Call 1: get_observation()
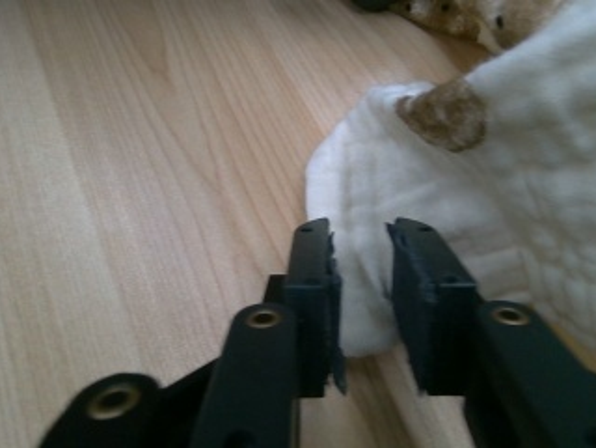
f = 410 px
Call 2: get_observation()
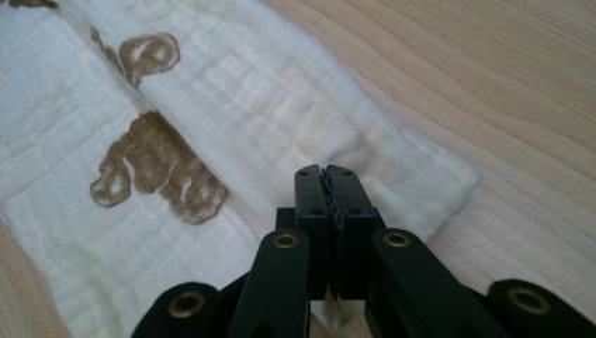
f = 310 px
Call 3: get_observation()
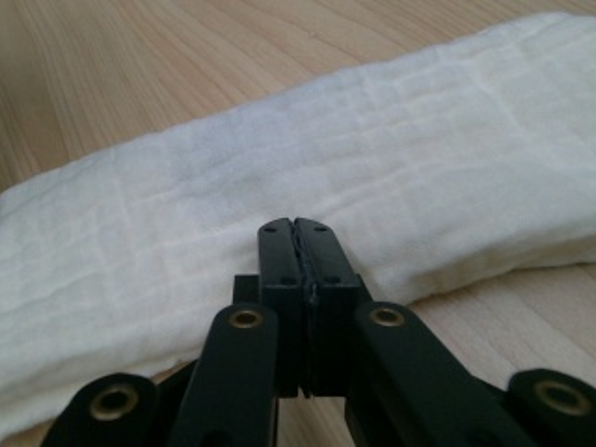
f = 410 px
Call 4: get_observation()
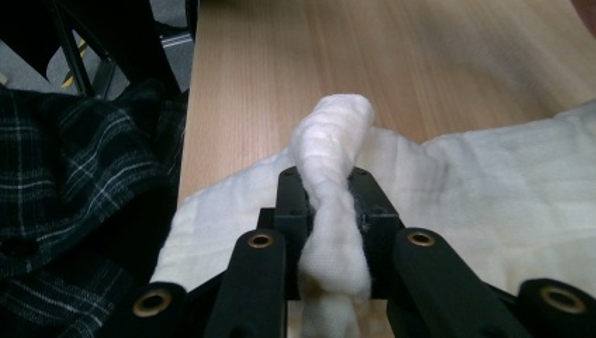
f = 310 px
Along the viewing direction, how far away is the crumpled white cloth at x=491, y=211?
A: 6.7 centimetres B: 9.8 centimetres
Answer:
B: 9.8 centimetres
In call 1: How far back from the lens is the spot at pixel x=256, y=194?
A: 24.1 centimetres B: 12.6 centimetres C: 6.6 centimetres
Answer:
B: 12.6 centimetres
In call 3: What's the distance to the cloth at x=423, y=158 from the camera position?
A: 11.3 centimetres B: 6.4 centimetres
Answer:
A: 11.3 centimetres
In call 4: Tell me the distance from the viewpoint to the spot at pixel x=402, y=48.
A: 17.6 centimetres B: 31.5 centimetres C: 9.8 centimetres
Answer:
A: 17.6 centimetres
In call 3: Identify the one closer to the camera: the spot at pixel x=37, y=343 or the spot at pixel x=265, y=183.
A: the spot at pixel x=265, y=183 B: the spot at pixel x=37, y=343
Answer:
B: the spot at pixel x=37, y=343
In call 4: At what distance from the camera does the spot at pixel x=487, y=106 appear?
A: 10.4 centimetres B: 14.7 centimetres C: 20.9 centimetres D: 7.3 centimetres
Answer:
B: 14.7 centimetres
